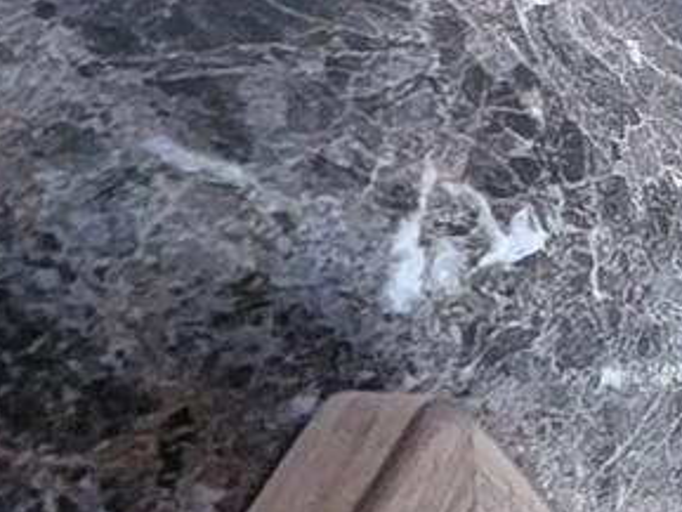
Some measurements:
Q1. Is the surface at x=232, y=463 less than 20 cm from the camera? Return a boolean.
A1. true

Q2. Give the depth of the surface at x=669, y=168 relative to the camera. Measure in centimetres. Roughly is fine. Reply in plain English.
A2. The surface at x=669, y=168 appears at a camera distance of 19 cm.

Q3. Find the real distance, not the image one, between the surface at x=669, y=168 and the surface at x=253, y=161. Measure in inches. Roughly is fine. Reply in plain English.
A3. From the surface at x=669, y=168 to the surface at x=253, y=161 it is 5 in.

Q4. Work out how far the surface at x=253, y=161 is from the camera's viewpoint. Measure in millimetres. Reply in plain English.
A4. The camera sees the surface at x=253, y=161 at a depth of 123 mm.

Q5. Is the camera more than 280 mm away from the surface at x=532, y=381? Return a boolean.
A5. false

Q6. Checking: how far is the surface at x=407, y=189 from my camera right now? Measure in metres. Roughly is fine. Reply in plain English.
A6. The surface at x=407, y=189 lies at roughly 0.14 m from the camera.

